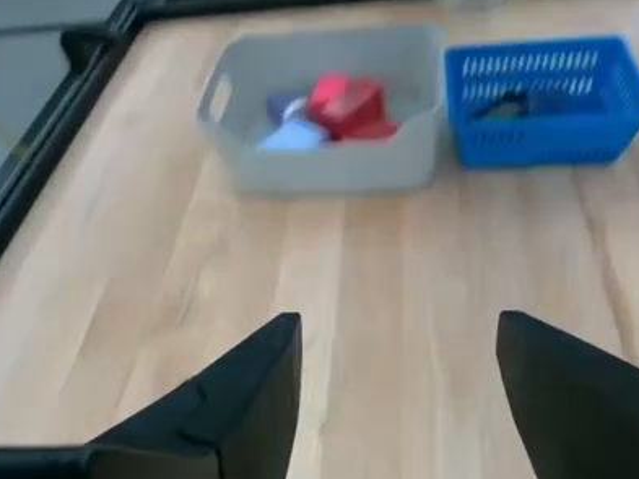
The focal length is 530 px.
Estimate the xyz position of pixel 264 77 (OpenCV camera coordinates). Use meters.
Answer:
(-0.053, -0.157, 0.510)

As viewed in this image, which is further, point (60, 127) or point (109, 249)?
point (60, 127)

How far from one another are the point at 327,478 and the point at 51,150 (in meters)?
0.430

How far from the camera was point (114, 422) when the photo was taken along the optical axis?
1.156 feet

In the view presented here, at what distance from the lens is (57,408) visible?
1.201ft

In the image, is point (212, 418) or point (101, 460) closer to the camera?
point (101, 460)

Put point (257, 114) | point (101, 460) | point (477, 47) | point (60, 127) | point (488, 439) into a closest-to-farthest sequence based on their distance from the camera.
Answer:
point (101, 460) → point (488, 439) → point (477, 47) → point (257, 114) → point (60, 127)

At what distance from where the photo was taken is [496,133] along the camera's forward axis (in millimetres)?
403

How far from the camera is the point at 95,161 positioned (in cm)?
53.8

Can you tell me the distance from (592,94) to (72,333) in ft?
1.582

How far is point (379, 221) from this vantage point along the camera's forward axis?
1.393ft

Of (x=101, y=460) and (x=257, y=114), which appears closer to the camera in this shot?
(x=101, y=460)

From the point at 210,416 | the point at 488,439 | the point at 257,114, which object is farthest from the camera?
the point at 257,114

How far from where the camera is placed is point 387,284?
15.11 inches

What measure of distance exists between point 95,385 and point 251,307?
11.9cm

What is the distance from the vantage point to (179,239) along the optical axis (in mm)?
449

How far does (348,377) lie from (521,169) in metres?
0.231

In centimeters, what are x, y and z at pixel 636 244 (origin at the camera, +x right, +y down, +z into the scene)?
(23.1, 0.4, 36.9)

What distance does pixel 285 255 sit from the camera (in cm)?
41.9

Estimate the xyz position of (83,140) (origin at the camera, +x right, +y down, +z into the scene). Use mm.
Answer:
(-247, -104, 564)

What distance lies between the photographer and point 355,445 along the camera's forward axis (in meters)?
0.315

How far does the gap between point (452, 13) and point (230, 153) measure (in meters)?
0.357

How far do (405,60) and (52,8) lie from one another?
2.984 metres
